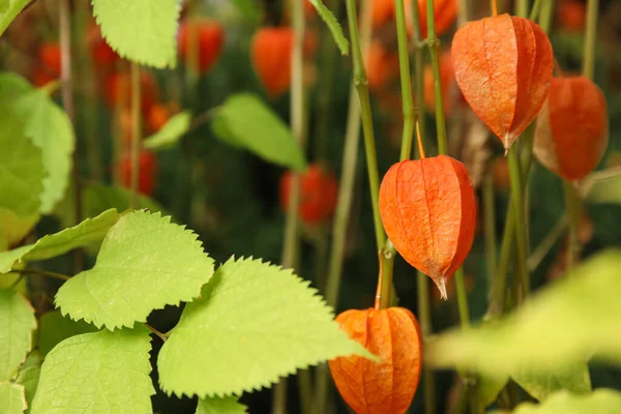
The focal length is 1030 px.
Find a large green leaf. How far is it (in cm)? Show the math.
Position in the image: (248, 332)
Edge pixels: (157, 361), (331, 309)
Apparent size = sqrt((331 - 157)^2 + (361 - 309)^2) = 182 px
True size ≈ 6.4 cm
Depth = focal length * true size / apparent size = 1030 * 6.4 / 182 = 36.2 cm
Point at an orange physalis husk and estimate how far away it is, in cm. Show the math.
Position in the image: (430, 214)
Edge pixels: (418, 159), (446, 298)
Apparent size = sqrt((446 - 418)^2 + (298 - 159)^2) = 142 px
True size ≈ 5.2 cm
Depth = focal length * true size / apparent size = 1030 * 5.2 / 142 = 37.7 cm
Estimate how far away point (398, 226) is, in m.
0.382
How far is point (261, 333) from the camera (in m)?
0.363
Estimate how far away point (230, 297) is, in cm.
38.3
